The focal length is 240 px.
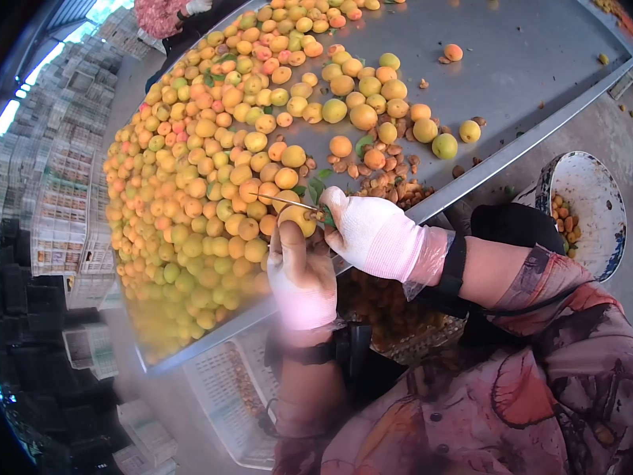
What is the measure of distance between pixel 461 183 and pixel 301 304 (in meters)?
0.272

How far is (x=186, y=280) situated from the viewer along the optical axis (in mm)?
446

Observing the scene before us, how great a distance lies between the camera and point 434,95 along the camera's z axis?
368 millimetres

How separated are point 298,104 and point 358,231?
0.336m

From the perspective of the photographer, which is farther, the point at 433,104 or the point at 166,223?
the point at 166,223

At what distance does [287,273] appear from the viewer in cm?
25.5

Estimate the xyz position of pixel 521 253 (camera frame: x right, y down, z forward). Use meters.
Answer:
(0.214, 0.015, 0.189)

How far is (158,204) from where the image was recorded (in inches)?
20.34

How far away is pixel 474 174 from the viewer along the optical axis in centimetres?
29.1

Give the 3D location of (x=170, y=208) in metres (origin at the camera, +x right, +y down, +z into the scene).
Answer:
(-0.340, -0.069, 0.490)

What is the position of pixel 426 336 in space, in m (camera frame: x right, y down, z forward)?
(0.283, 0.257, 0.551)

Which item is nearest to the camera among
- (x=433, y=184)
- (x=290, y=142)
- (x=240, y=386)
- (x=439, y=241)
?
(x=439, y=241)

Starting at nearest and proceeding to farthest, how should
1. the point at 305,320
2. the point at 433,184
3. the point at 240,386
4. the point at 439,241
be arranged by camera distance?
1. the point at 439,241
2. the point at 305,320
3. the point at 433,184
4. the point at 240,386

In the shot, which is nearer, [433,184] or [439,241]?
[439,241]

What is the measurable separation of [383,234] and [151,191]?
618 millimetres

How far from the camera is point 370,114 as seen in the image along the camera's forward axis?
37.5 cm

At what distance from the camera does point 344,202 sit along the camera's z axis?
0.240m

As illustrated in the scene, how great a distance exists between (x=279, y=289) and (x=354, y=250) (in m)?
0.093

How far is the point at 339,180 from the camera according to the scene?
415mm

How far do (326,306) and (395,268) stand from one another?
89 mm

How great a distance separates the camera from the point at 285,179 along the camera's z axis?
1.359ft

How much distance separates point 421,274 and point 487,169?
0.209 meters
